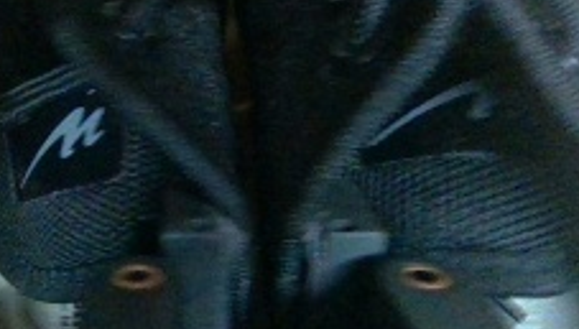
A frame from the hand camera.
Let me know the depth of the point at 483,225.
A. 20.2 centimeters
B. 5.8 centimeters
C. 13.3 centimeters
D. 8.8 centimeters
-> D
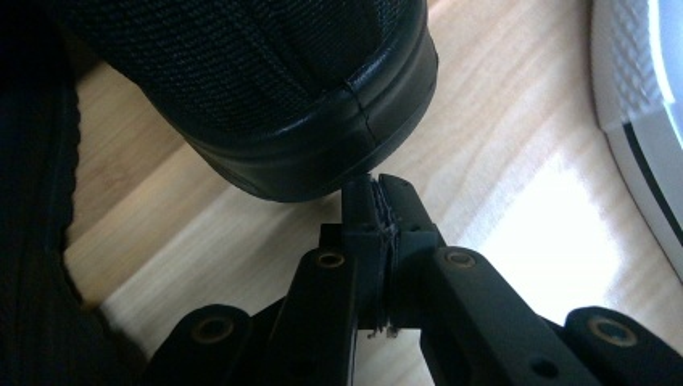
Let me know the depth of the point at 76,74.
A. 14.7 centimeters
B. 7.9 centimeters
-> A
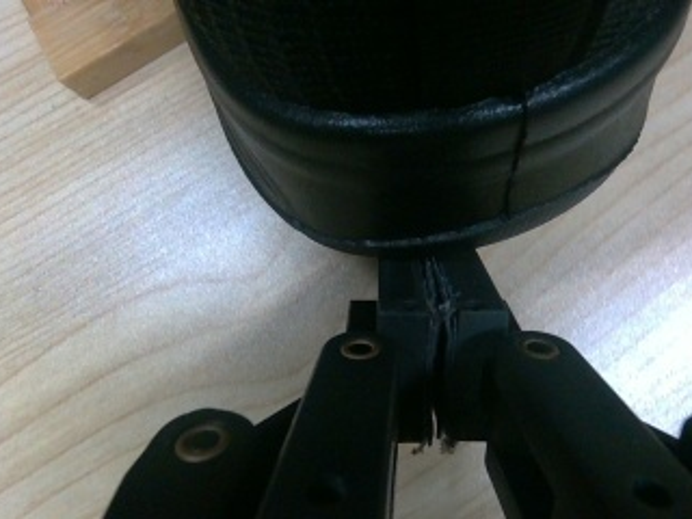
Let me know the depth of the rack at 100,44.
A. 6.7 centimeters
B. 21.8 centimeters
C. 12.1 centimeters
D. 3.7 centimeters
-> C
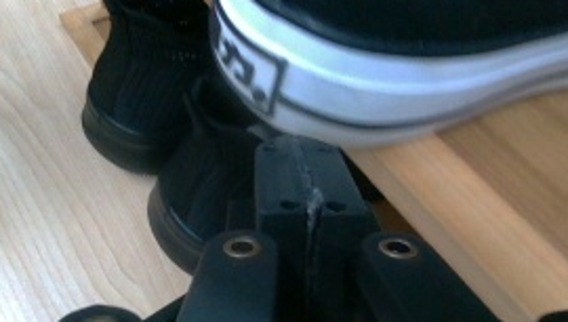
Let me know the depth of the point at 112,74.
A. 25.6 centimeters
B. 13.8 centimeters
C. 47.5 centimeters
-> A
